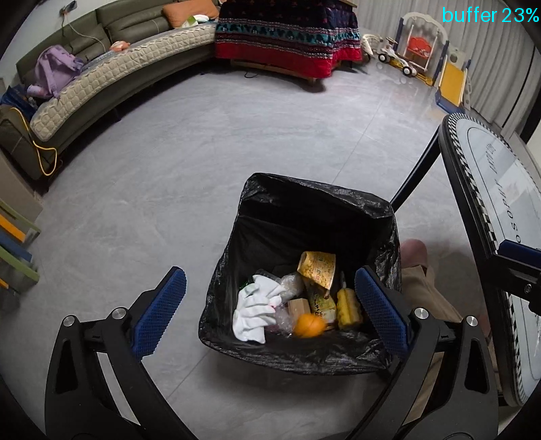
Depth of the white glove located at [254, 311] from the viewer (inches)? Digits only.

15.1

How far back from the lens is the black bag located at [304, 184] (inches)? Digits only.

16.0

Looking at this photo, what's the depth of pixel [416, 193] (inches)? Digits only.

28.9

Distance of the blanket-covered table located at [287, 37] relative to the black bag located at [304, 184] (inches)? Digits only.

44.8

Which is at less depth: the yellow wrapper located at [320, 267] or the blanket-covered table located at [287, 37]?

yellow wrapper

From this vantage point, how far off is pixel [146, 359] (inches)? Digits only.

15.1

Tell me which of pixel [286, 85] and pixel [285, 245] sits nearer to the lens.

pixel [285, 245]

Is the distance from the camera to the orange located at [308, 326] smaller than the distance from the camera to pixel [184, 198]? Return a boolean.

true

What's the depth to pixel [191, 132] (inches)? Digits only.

34.0

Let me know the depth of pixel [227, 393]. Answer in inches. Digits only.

14.4

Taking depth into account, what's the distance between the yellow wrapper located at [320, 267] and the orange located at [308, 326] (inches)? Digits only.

5.3

